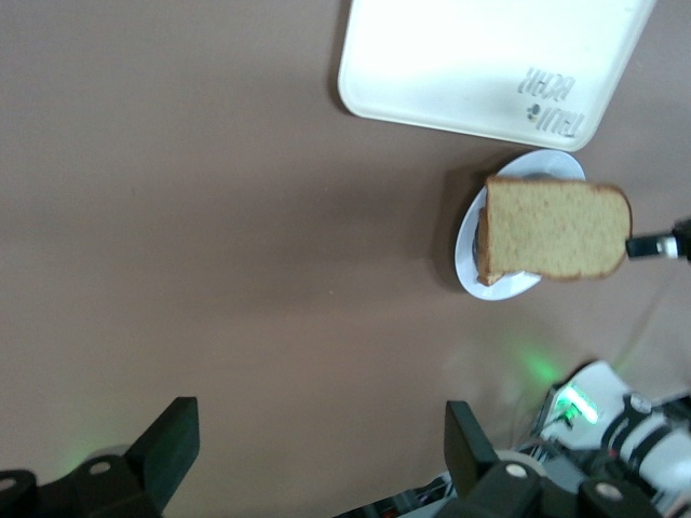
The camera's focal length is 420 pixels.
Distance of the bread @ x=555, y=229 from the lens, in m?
0.508 m

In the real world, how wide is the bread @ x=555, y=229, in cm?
12.0 cm

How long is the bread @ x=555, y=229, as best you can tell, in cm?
18.3 cm

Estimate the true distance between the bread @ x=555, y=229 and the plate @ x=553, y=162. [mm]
89 mm

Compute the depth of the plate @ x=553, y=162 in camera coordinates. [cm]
52.7 cm

